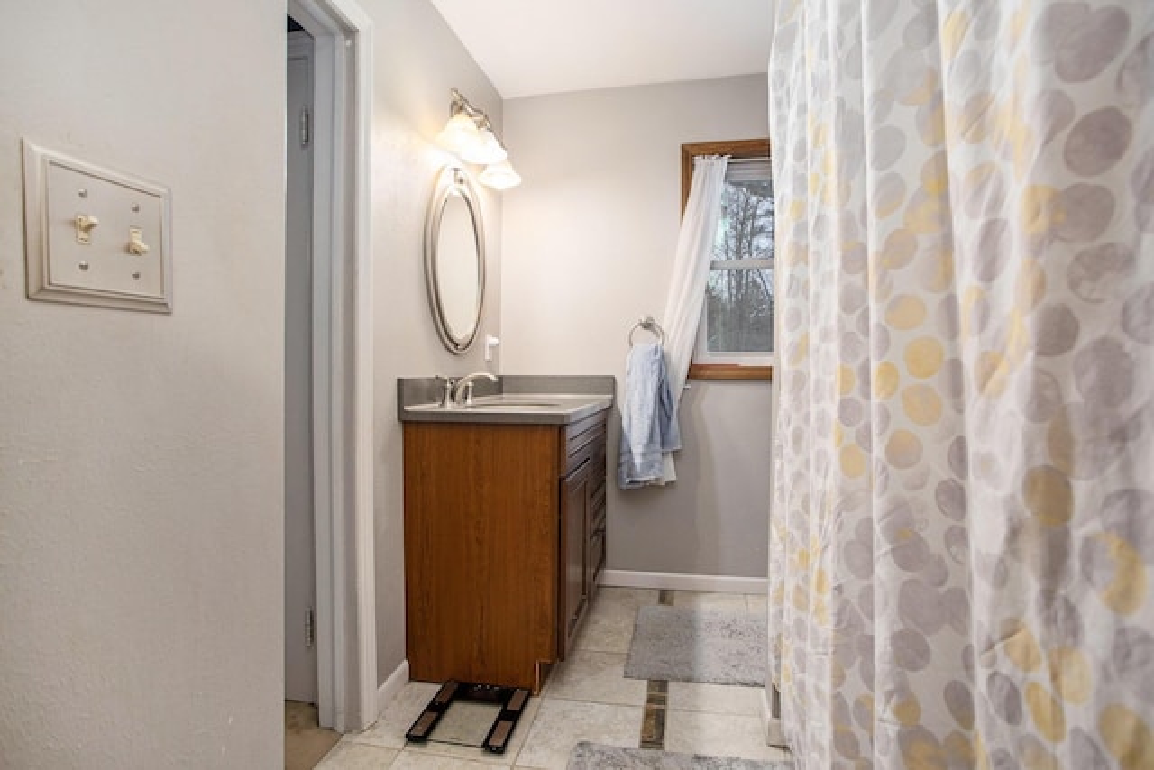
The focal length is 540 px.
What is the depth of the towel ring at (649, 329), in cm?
265.0
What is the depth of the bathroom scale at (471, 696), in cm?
164.2
